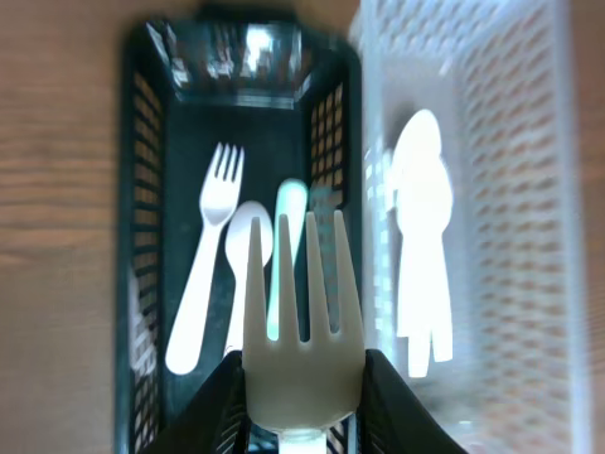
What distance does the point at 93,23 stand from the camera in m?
0.277

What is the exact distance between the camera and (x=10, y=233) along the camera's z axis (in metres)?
0.264

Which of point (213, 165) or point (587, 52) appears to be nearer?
point (213, 165)

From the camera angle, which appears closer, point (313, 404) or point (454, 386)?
point (313, 404)

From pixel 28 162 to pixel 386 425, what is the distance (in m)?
0.293

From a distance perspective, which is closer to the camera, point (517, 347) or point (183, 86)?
point (183, 86)

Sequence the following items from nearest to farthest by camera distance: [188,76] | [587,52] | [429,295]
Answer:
[188,76], [429,295], [587,52]

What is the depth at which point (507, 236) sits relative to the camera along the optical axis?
29.5cm

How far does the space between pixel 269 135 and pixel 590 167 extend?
0.924 ft

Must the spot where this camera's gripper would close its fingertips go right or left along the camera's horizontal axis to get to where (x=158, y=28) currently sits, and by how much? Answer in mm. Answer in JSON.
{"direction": "left", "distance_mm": 70}

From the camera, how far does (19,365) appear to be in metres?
0.264

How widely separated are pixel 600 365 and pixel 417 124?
26.7cm

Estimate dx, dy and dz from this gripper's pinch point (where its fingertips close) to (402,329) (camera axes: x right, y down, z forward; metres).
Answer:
(0.079, 0.045, 0.219)

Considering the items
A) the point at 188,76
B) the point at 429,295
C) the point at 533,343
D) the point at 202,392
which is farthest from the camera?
the point at 429,295

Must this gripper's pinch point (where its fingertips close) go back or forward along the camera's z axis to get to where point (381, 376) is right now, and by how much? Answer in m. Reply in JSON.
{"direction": "back", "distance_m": 0.018}

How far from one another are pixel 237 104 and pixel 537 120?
7.91 inches

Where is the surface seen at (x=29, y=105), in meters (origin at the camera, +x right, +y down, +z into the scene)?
(-0.183, -0.081, 0.268)

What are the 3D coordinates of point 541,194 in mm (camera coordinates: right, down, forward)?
(154, -21, 266)

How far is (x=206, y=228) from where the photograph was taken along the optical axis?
0.930 feet

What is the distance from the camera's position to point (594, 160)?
359 mm

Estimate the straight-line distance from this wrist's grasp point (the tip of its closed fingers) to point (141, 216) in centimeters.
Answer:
15.2

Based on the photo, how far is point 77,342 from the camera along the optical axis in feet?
0.891

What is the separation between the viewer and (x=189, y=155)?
286 mm

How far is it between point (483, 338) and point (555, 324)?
69 millimetres

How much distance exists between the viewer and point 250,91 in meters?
0.290

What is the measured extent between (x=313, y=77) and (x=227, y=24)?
0.072m

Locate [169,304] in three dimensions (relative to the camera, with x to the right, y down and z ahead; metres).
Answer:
(-0.091, 0.053, 0.279)
